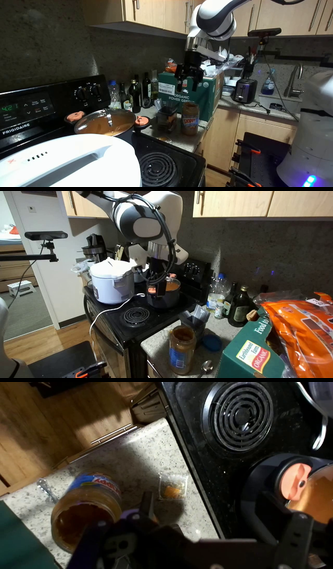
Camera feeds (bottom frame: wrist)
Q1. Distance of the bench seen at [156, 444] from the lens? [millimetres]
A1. 435 mm

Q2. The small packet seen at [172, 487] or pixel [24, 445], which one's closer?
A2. the small packet seen at [172, 487]

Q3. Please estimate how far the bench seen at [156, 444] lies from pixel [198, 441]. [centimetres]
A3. 10 cm

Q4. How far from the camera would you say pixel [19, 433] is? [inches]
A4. 42 in

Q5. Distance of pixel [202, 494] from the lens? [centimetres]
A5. 50 cm

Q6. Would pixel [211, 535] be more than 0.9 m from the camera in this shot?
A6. no

